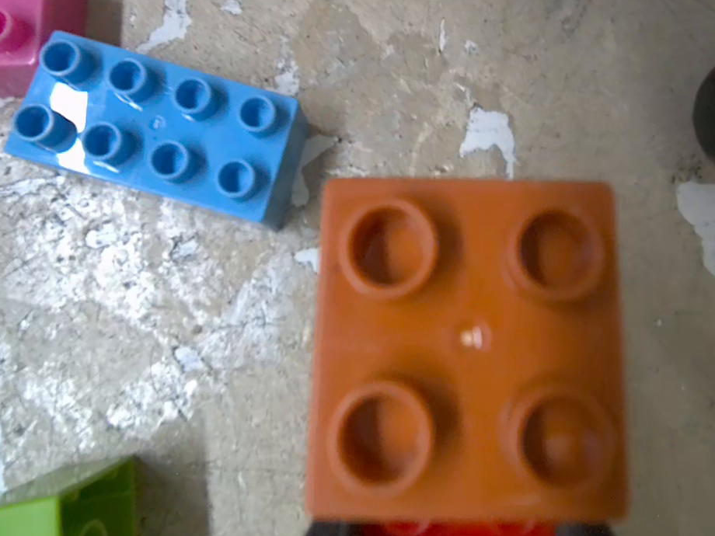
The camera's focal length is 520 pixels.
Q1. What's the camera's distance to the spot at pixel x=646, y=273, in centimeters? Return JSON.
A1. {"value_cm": 14.7}

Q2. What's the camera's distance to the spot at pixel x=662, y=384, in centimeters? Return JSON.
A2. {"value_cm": 14.4}

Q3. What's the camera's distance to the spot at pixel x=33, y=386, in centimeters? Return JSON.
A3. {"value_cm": 15.6}

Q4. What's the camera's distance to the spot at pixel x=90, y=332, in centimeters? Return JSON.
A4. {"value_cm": 15.6}

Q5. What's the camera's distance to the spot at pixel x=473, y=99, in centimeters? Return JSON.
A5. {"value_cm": 15.4}

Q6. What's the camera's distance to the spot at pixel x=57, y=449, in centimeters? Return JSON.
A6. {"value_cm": 15.5}

